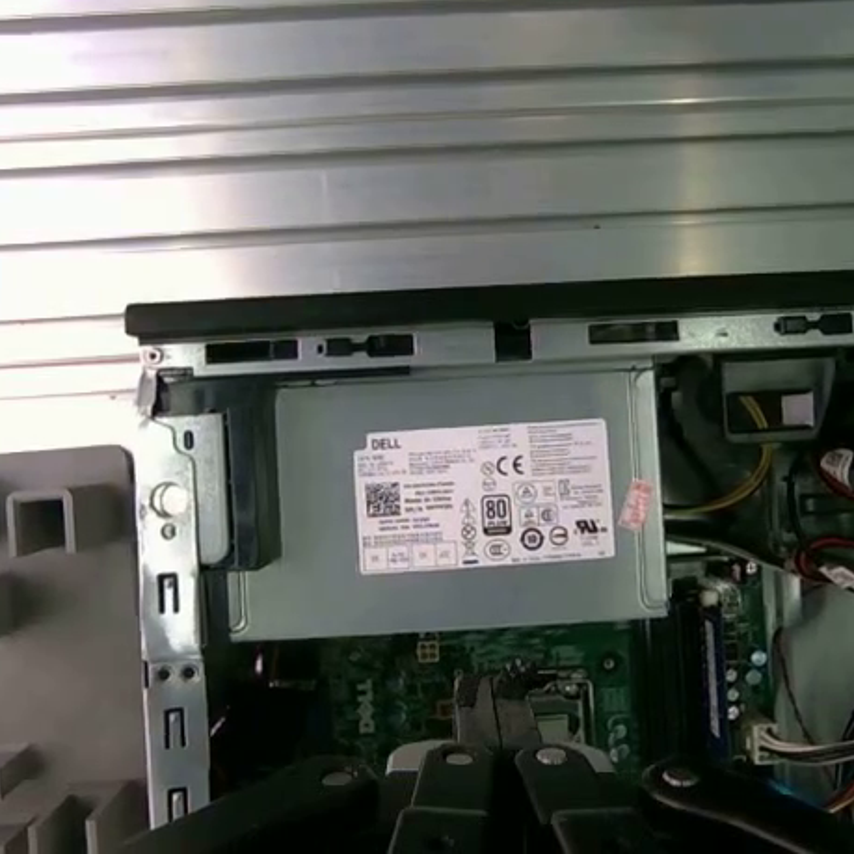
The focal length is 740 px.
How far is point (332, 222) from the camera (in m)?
0.383
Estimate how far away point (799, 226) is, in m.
0.389
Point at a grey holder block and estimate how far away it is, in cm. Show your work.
Position in the image: (69, 520)
Endpoints: (8, 525), (120, 516)
Size in the image = sqrt((120 - 8)**2 + (525 - 516)**2) = 112 px
Real size ~ 5.1 cm
Depth = focal length * real size / size in the image = 740 * 5.1 / 112 = 33.7 cm
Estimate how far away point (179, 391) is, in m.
0.213
